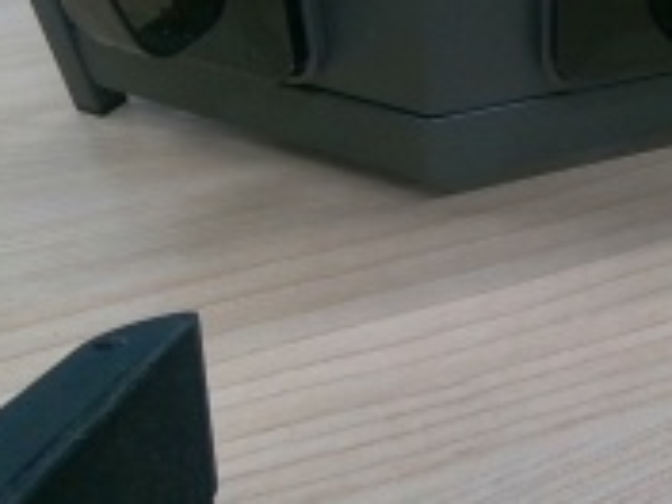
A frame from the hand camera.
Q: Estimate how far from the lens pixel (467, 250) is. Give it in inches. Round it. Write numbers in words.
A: Nine inches.
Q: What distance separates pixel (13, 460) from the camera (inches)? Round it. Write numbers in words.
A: Three inches.
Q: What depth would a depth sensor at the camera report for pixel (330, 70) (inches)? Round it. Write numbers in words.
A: Ten inches.
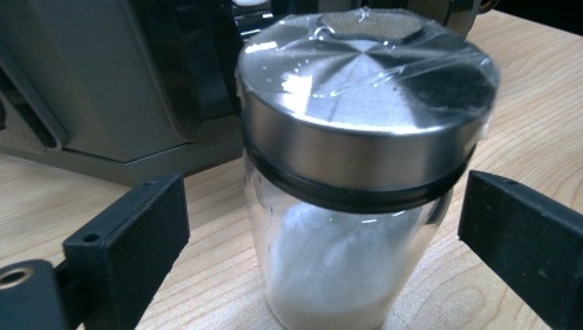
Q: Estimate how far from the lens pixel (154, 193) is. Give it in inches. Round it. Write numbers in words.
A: Three inches.
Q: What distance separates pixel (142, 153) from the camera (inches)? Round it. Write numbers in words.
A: Seven inches.
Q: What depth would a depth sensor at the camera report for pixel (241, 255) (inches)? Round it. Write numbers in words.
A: Six inches.
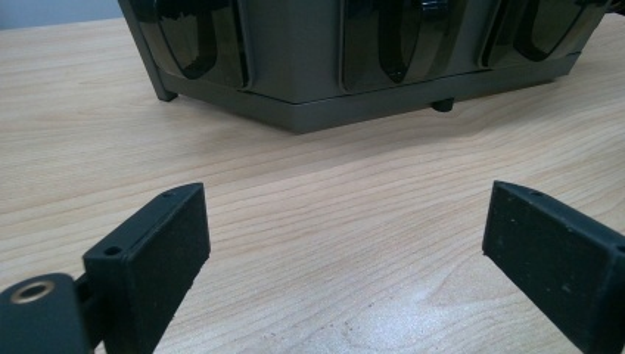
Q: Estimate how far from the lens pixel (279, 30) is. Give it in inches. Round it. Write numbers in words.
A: Eight inches.
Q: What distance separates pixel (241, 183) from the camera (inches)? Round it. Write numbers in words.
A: Nine inches.
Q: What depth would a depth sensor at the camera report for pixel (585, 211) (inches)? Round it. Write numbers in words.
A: Eight inches.
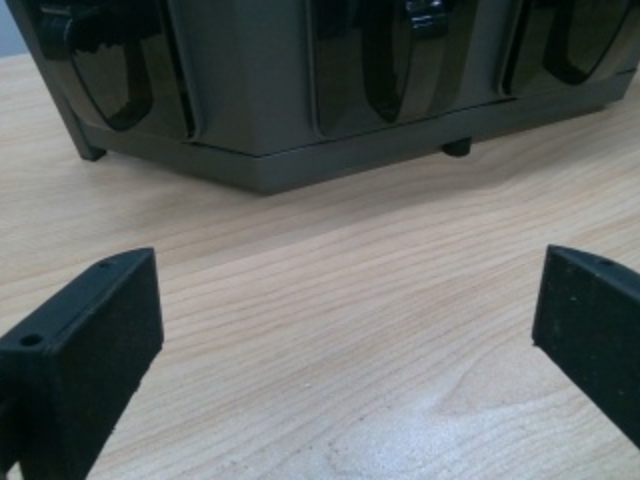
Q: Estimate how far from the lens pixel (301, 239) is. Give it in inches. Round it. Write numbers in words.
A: Nine inches.
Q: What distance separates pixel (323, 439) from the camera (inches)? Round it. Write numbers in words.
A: Six inches.
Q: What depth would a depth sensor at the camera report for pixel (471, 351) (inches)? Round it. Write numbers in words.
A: Seven inches.
